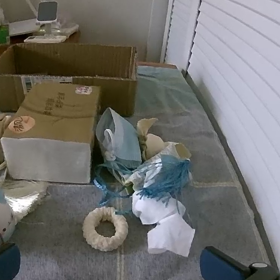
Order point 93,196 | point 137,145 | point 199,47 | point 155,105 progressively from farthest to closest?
point 199,47
point 155,105
point 137,145
point 93,196

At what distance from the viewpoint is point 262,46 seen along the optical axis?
321mm

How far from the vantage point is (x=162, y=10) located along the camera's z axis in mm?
1005

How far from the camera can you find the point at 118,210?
0.282 m

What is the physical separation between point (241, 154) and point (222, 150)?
0.097 ft

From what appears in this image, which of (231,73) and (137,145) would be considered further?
(231,73)

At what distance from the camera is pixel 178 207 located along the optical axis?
0.247m

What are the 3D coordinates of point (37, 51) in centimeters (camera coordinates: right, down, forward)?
(-18.3, -16.8, 47.8)

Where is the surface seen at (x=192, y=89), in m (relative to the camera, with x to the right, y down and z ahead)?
(0.108, -0.106, 0.567)

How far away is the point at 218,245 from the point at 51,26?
33.57 inches

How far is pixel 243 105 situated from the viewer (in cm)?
37.5

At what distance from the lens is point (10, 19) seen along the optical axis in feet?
3.154

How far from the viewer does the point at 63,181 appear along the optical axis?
0.981ft

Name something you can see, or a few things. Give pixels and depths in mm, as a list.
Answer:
- cream scrunchie [106, 228]: 261 mm
- open cardboard box [65, 79]: 377 mm

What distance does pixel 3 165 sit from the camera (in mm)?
282

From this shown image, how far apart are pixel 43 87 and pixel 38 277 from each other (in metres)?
0.241

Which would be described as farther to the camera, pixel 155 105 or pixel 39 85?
pixel 155 105

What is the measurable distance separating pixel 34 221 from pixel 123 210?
0.091 meters
